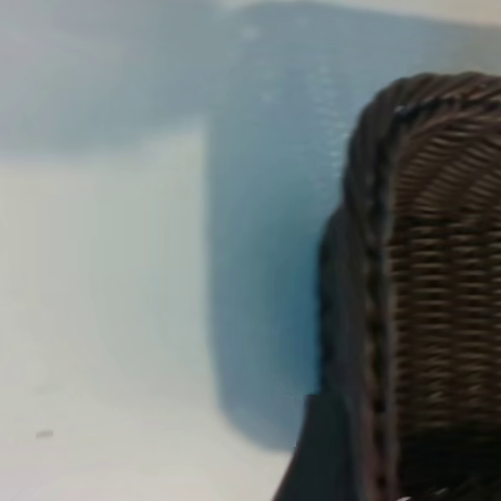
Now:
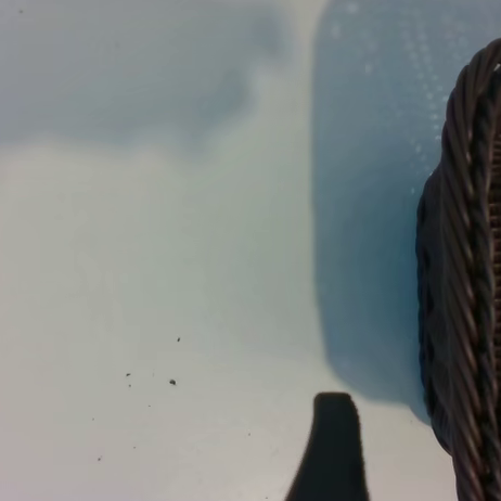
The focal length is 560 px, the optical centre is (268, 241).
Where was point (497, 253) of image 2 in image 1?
[397, 297]
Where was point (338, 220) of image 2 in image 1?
[235, 261]
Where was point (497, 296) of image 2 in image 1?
[397, 343]
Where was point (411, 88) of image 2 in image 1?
[313, 124]
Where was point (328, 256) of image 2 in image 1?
[222, 300]
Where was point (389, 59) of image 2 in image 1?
[291, 92]
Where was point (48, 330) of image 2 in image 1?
out of view
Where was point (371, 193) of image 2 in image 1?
[270, 232]
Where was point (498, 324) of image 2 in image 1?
[398, 372]
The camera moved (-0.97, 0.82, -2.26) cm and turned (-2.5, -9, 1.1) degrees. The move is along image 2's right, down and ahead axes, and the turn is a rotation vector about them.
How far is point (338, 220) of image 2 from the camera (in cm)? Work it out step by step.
Match in image 1: (235, 261)
Lens distortion: small
Corrected for the turn = (235, 261) rotated by (2.5, 9, -1.1) degrees = (323, 236)
Parallax in y = 236 - 220 = 16 px
Pixels from centre = 236 - 241 = -5 px
Depth = (focal length * move down - pixels from centre * move ahead) / parallax = (560 * 0.82 - (-5) * (-2.26)) / 16 = (459.2 - 11.3) / 16 = 447.9 / 16 = 28.0 cm
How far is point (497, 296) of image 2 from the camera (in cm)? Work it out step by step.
Match in image 1: (397, 343)
Lens distortion: small
Corrected for the turn = (397, 343) rotated by (2.5, 9, -1.1) degrees = (494, 319)
Parallax in y = 319 - 296 = 23 px
Pixels from centre = 319 - 241 = 78 px
Depth = (focal length * move down - pixels from centre * move ahead) / parallax = (560 * 0.82 - 78 * (-2.26)) / 23 = (459.2 - (-176.28)) / 23 = 635.48 / 23 = 27.6 cm
